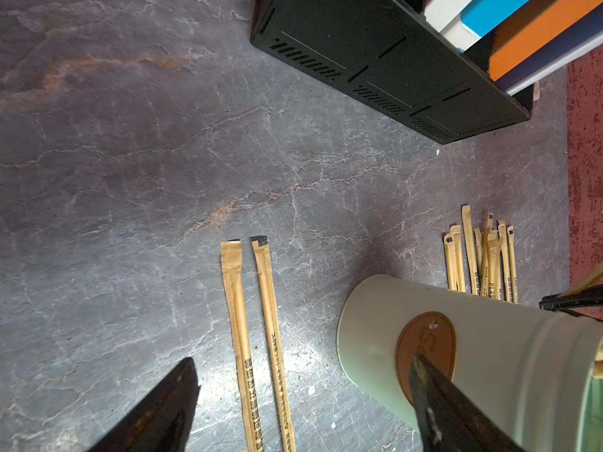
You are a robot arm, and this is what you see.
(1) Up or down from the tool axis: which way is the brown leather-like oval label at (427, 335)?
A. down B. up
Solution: A.
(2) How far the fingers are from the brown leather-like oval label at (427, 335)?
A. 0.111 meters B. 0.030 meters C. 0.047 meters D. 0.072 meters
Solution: A.
